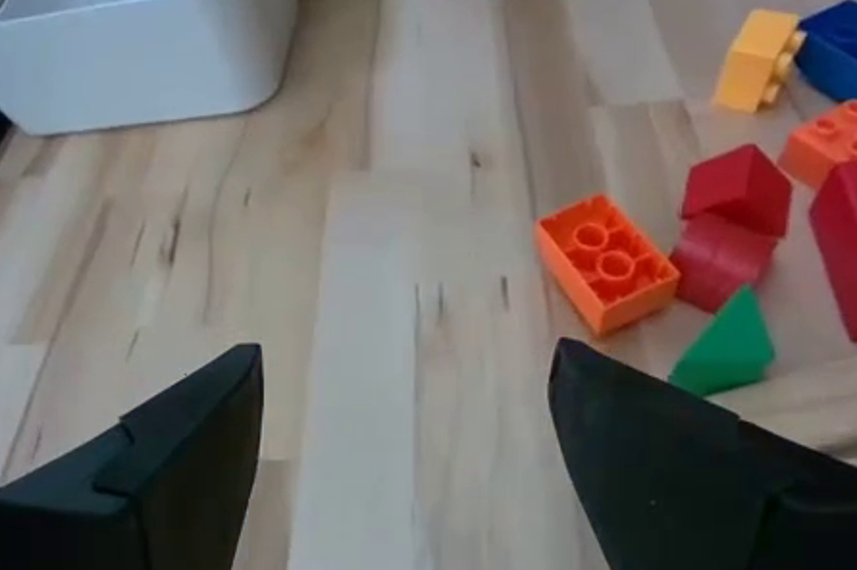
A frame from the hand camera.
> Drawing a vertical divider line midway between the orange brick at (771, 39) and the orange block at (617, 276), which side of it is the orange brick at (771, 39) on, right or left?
right
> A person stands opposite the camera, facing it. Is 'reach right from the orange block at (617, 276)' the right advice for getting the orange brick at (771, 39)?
no
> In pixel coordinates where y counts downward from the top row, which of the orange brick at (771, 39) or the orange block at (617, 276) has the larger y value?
the orange block
